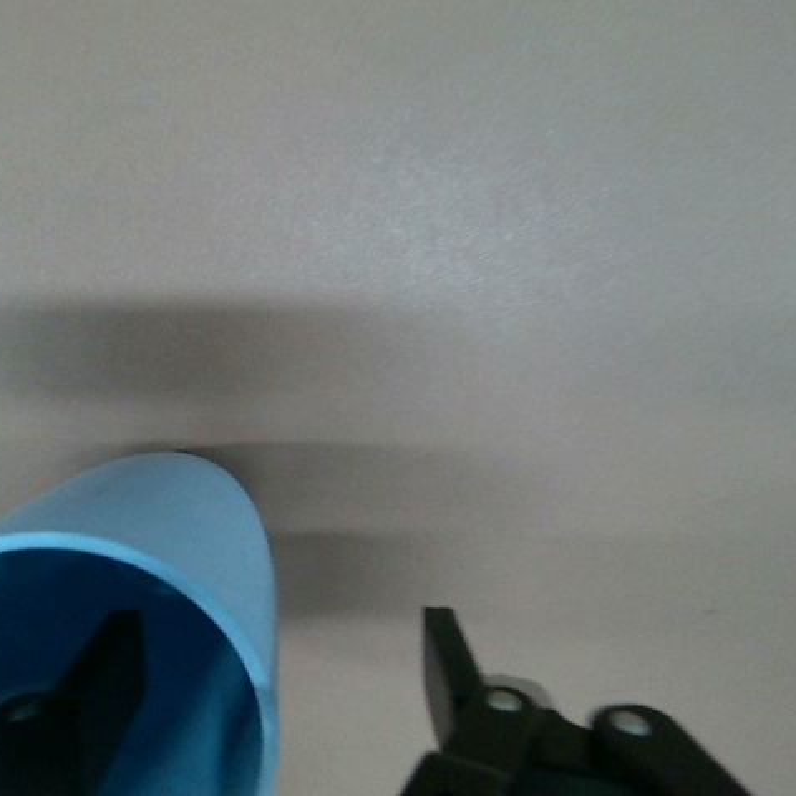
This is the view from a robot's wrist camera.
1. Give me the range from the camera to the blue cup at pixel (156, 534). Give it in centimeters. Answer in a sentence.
The estimated depth of the blue cup at pixel (156, 534) from the camera is 12.3cm.
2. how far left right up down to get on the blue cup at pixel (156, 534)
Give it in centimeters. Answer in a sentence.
The gripper is lined up with the blue cup at pixel (156, 534) once it moves 2.2cm left and 3.9cm up.
